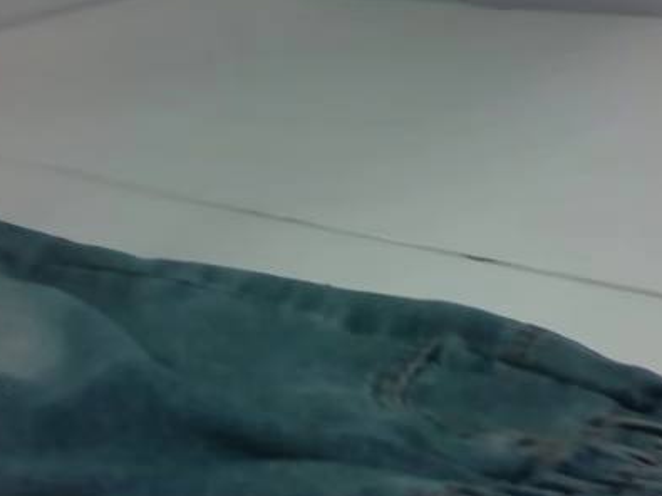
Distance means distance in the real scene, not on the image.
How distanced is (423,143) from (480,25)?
0.39 m

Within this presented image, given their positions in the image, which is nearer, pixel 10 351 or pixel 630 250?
pixel 10 351

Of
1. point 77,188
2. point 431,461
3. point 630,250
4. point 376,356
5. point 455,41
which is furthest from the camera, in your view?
point 455,41

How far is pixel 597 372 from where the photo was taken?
0.34m

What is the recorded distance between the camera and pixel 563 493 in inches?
10.38

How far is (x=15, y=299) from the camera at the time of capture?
432 mm

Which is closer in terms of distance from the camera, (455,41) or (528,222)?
(528,222)

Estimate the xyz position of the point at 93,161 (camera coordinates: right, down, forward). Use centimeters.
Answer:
(-15.8, -5.7, 67.4)

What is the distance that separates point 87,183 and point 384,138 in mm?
200

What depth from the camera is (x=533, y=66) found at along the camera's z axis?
85.7cm

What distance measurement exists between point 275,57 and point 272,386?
625mm

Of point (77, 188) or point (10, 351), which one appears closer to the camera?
point (10, 351)

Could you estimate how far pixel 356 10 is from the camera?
1.13 metres

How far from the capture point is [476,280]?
47.5 centimetres

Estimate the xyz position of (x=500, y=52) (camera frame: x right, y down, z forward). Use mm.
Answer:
(149, -172, 909)

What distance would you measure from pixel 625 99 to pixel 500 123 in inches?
4.19

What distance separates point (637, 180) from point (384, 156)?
15.7 cm

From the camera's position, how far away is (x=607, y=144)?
65.3cm

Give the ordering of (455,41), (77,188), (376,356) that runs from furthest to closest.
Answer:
(455,41), (77,188), (376,356)

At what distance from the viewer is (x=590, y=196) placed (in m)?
0.57

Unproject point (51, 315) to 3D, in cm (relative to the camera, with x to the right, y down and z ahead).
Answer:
(-11.4, 2.8, 41.0)

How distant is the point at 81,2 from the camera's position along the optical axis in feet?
3.79
